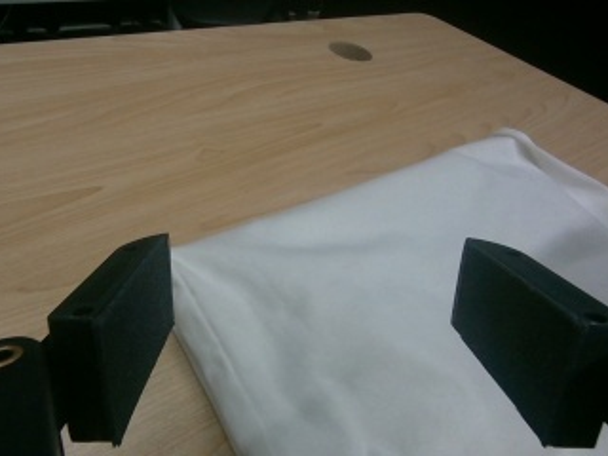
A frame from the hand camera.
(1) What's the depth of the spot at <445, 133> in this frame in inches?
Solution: 14.5 inches
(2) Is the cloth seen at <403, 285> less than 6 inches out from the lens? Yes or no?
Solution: no
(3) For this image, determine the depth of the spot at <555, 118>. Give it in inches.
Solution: 17.6 inches
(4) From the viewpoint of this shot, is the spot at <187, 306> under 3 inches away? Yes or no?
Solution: no
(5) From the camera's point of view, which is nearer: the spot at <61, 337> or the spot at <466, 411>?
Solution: the spot at <61, 337>
